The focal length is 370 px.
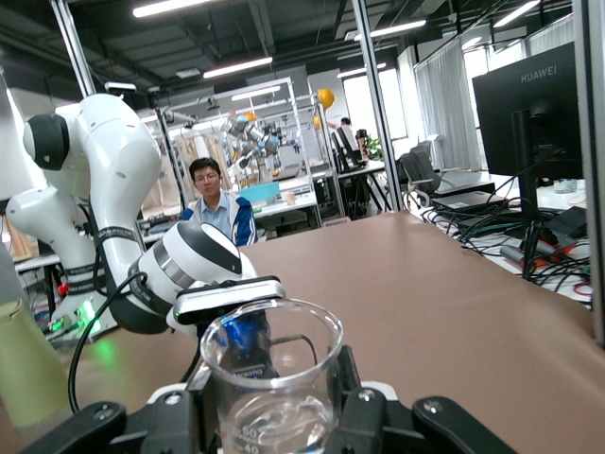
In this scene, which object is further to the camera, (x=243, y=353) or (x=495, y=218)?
(x=495, y=218)

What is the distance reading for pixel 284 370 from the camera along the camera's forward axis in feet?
0.529

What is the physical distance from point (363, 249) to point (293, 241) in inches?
15.35

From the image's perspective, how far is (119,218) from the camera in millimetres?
537

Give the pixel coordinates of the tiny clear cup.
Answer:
(272, 374)

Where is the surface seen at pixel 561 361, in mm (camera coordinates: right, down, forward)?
(335, 174, 472)

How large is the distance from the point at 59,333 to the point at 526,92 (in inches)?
52.01

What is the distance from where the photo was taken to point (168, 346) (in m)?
0.784

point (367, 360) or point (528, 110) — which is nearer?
point (367, 360)

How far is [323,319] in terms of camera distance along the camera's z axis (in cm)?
15.2

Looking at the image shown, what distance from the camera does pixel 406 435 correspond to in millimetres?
103

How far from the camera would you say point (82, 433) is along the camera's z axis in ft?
0.318

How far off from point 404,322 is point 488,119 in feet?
2.492

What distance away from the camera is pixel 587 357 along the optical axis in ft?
1.536

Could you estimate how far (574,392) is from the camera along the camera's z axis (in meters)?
0.419

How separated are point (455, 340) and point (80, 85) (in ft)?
5.422

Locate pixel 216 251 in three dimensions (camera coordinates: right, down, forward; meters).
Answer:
(-0.119, 0.031, 0.490)

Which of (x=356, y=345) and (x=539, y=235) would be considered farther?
(x=539, y=235)

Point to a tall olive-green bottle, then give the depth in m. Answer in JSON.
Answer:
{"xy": [24, 371], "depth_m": 0.456}
